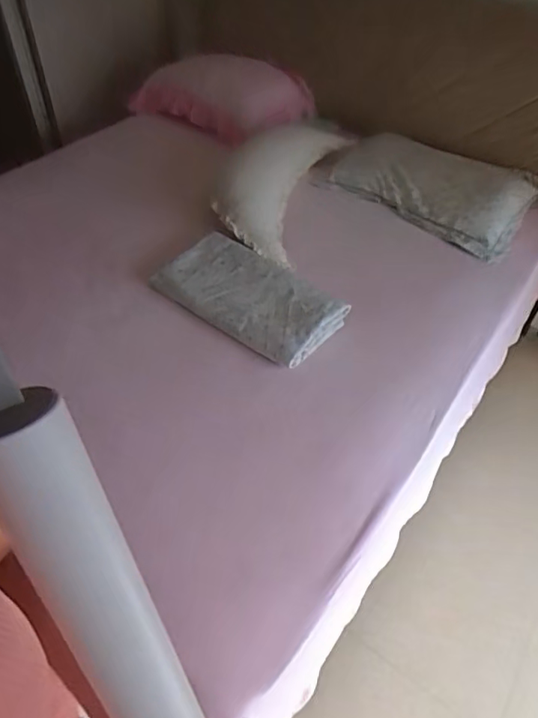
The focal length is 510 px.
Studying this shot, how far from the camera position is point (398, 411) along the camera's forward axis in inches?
53.35

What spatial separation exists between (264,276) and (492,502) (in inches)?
37.76

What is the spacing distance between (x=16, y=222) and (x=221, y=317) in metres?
1.019

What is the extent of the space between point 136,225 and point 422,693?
1661 mm

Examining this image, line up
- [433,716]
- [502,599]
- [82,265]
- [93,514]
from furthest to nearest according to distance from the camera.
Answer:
[82,265] → [502,599] → [433,716] → [93,514]

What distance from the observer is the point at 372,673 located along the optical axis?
1229 mm

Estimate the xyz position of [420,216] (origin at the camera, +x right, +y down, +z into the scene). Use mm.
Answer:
(509, -477, 1713)

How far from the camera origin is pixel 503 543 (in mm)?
1466

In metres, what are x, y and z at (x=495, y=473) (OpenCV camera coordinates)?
(0.709, 0.357, 1.596)

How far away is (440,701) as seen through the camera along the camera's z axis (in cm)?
121.1

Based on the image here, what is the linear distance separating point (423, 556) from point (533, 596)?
0.316 metres

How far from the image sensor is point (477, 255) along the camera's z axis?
1.661 m

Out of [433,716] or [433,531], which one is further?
[433,531]

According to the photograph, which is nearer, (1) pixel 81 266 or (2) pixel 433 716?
(2) pixel 433 716

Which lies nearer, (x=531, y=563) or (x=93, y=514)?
(x=93, y=514)

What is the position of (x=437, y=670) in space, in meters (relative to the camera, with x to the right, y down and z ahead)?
(0.412, 0.763, 1.250)

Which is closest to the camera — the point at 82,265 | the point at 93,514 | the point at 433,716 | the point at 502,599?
the point at 93,514

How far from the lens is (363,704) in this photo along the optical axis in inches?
46.56

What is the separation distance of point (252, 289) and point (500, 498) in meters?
0.977

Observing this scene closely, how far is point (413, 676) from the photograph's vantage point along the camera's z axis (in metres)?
1.241

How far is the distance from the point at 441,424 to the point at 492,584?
1.665ft

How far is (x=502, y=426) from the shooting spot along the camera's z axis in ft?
5.570

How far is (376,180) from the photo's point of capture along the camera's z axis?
5.702ft
